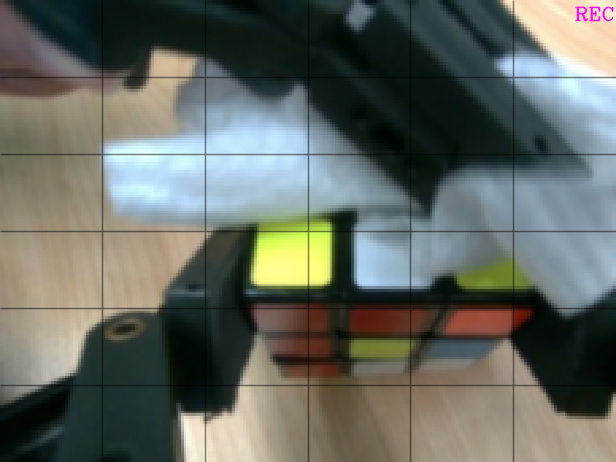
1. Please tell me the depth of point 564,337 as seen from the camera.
Approximately 6.3 cm
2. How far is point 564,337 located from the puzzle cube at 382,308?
Approximately 2.9 cm
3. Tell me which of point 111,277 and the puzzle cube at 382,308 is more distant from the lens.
Point 111,277
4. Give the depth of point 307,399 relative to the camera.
Approximately 14.0 cm
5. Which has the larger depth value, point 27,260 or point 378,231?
Point 27,260
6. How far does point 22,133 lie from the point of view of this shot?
Approximately 20.9 cm
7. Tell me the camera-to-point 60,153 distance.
Approximately 20.2 cm
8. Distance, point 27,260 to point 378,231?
Approximately 15.8 cm
